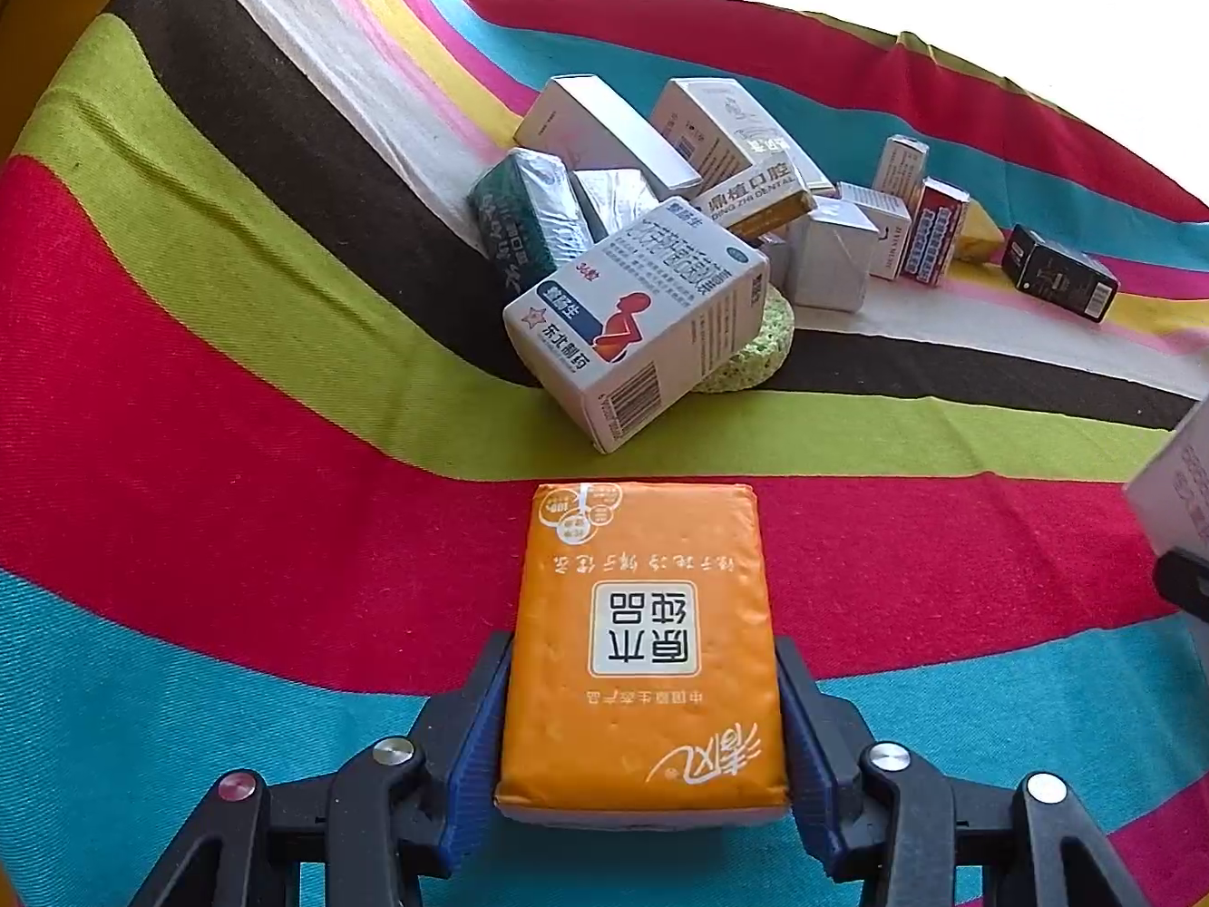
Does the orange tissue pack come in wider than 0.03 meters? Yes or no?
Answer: yes
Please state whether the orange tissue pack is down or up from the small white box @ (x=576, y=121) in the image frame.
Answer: down
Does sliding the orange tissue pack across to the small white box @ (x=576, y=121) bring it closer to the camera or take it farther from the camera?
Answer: farther
